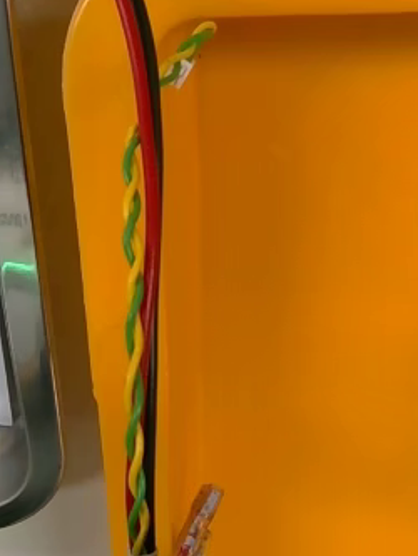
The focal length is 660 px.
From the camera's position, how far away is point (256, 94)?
0.178m

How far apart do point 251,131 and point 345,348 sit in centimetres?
7.5

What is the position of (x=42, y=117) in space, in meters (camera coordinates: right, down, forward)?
(-0.048, -0.046, 0.185)

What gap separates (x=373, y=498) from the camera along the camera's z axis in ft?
0.772

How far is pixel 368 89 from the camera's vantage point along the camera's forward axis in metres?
0.177

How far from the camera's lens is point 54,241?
7.93 inches

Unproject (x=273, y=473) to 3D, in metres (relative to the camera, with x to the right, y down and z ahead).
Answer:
(0.022, 0.068, 0.233)

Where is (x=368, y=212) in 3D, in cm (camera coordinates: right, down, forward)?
(4.5, -1.9, 19.1)

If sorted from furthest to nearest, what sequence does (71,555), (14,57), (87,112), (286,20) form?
(71,555)
(286,20)
(14,57)
(87,112)

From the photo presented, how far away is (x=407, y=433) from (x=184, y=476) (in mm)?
74

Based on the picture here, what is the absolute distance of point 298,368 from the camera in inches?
8.44

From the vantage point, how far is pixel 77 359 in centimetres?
22.0

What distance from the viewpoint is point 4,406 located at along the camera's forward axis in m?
0.226

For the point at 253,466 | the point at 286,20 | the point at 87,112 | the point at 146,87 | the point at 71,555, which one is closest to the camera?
the point at 146,87

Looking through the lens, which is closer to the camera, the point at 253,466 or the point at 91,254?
the point at 91,254

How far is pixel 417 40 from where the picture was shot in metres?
0.171

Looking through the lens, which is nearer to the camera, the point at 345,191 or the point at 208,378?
the point at 345,191

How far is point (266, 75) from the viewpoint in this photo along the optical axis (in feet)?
0.579

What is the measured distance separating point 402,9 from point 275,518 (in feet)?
0.611

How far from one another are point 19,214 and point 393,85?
0.338 ft

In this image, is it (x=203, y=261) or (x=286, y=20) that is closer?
(x=286, y=20)

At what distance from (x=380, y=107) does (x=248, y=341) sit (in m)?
0.080

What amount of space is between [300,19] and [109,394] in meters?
0.105
